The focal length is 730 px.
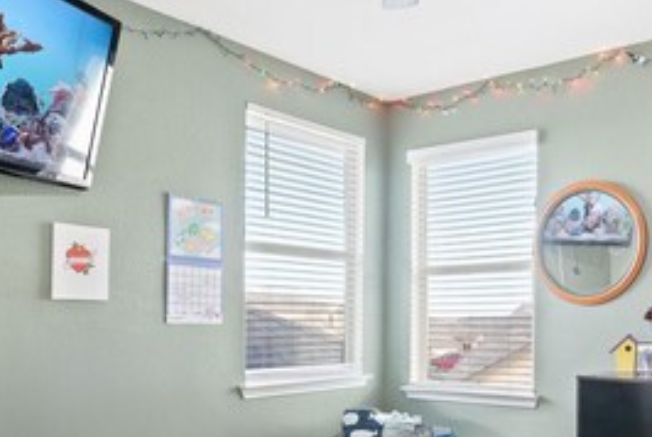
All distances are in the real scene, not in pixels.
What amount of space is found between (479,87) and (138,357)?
2.50 metres

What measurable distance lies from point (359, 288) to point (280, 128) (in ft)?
3.50

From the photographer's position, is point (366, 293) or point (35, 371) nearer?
point (35, 371)

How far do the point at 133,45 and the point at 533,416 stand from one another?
2.79 metres

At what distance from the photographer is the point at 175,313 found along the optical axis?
12.1 ft

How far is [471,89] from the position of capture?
179 inches

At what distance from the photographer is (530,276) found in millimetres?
4120

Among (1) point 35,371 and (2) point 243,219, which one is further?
(2) point 243,219

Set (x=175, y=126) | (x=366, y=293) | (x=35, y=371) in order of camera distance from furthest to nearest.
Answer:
(x=366, y=293) → (x=175, y=126) → (x=35, y=371)

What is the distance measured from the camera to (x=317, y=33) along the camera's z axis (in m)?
3.94

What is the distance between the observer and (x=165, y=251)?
3702 millimetres

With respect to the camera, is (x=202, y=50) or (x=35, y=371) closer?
(x=35, y=371)

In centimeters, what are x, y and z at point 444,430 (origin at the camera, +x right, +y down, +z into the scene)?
(71, 128, 422)

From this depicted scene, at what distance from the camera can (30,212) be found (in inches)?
130

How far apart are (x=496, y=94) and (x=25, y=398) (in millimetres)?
2957

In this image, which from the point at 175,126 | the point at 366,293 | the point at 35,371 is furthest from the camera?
the point at 366,293

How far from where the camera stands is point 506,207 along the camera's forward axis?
4291mm

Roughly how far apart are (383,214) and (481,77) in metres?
1.06

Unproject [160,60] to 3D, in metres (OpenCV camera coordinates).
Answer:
(-0.74, -0.71, 3.80)

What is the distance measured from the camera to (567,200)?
3968 mm

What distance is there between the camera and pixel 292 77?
439 cm

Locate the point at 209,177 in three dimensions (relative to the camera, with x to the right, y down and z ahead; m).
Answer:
(-0.55, -0.18, 3.92)

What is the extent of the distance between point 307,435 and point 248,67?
205 cm
